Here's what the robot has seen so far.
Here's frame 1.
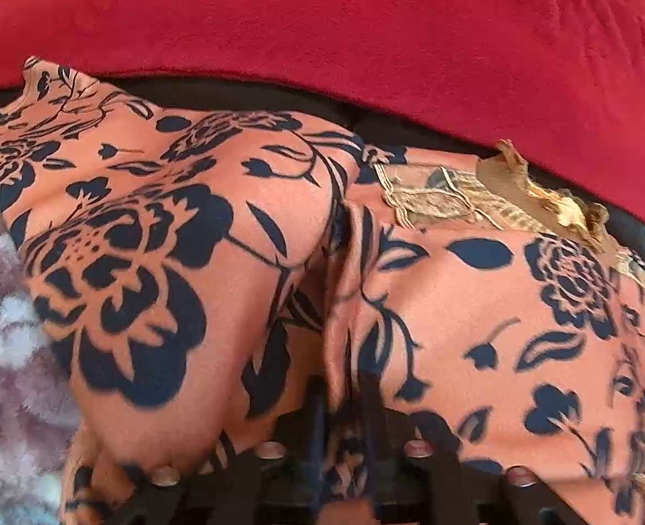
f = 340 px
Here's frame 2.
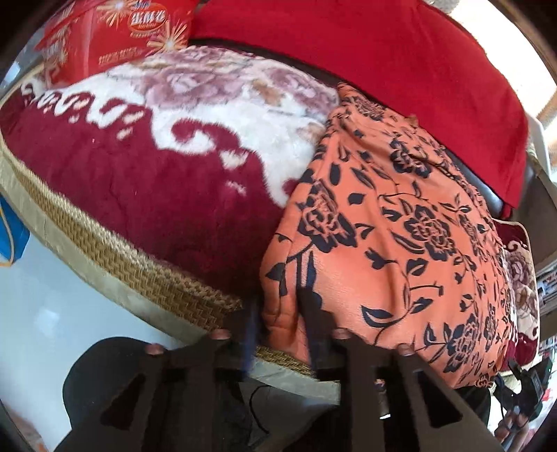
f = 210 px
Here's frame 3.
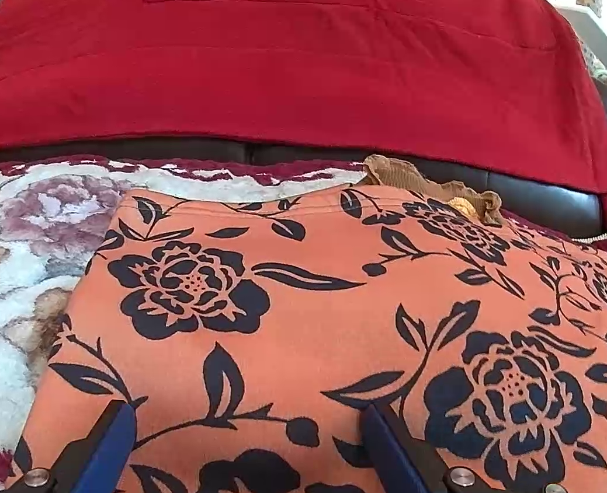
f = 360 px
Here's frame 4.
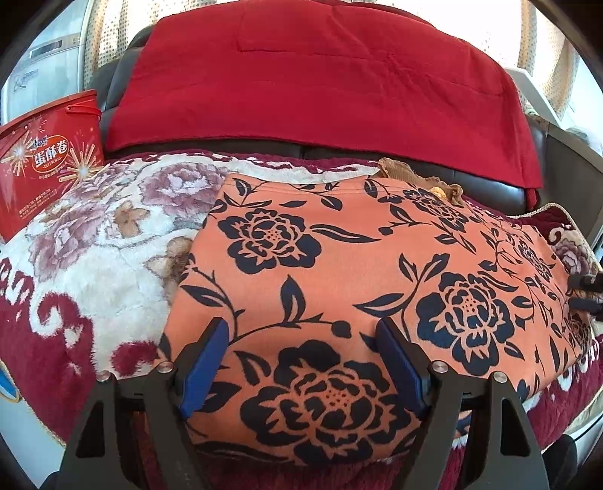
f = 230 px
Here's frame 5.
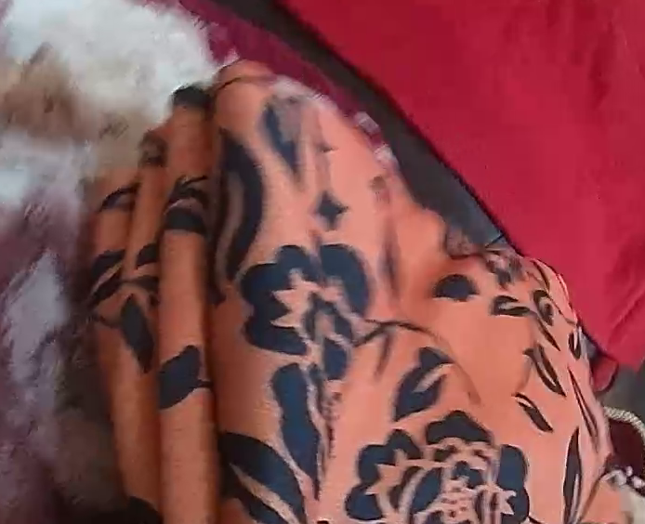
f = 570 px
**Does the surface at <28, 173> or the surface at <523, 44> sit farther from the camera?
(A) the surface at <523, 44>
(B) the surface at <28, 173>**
(A)

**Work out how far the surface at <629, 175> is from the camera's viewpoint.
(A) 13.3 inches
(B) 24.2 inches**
(B)

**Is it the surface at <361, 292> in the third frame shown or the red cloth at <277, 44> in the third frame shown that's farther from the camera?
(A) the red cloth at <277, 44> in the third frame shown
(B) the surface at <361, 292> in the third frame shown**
(A)

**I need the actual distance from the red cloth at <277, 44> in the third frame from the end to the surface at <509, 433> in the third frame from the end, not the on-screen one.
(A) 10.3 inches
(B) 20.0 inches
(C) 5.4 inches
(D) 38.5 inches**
(B)

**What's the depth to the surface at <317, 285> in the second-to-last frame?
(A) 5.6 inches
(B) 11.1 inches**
(A)

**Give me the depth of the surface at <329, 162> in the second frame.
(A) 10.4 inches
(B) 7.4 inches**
(B)

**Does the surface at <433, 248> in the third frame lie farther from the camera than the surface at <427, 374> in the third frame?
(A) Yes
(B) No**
(A)

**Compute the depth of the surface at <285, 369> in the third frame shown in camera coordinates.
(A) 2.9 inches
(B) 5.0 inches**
(B)

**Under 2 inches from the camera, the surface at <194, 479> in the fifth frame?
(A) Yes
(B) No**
(B)

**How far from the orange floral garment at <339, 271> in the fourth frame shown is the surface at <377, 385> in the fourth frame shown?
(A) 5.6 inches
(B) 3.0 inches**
(B)

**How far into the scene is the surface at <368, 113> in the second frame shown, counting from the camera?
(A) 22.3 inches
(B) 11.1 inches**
(B)

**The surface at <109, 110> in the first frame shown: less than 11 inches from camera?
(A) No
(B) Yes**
(B)

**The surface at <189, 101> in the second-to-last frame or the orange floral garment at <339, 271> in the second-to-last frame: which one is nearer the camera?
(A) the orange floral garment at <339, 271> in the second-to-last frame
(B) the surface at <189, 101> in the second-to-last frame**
(A)

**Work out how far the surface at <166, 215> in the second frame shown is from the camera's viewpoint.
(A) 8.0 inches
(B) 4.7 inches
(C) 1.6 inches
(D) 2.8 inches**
(B)

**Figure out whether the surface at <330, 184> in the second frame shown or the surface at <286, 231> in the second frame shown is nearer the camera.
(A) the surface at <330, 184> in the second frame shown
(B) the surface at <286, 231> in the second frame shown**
(B)

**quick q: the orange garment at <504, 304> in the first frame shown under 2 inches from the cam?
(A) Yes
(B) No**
(B)

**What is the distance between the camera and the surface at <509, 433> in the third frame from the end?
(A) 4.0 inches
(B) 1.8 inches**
(A)

